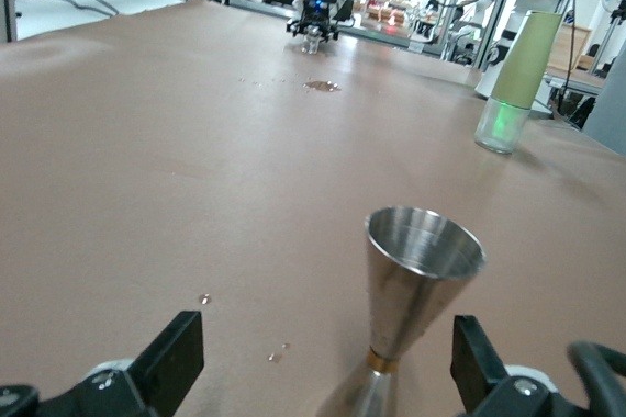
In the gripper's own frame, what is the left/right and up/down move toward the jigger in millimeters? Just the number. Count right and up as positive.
+39, +27
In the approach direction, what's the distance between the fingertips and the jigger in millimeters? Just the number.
16
